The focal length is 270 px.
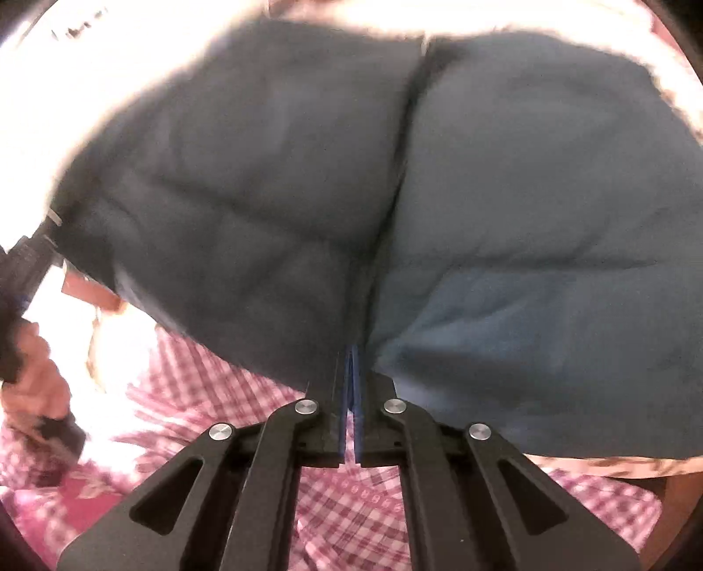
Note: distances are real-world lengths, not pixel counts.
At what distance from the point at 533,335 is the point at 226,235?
0.16 m

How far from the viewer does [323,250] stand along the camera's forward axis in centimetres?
13.9

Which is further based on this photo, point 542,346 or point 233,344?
point 233,344

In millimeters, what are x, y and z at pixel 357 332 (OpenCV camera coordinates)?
(4, 23, 137)

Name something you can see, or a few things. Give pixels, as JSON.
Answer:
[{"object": "jacket", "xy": [483, 198]}]

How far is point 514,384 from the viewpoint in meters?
0.10

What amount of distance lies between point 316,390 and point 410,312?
0.06m

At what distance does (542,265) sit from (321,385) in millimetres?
108

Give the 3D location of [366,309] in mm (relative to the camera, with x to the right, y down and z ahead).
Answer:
(9, 11, 139)

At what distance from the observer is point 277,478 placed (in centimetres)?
4.9

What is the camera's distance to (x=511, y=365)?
10.4cm

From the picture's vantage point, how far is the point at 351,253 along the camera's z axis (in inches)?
5.52

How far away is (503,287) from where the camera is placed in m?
0.11

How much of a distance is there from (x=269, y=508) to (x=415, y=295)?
10.7 cm

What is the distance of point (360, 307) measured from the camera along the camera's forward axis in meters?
0.14

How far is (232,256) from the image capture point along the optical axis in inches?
5.41

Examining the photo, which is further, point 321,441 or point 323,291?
point 323,291
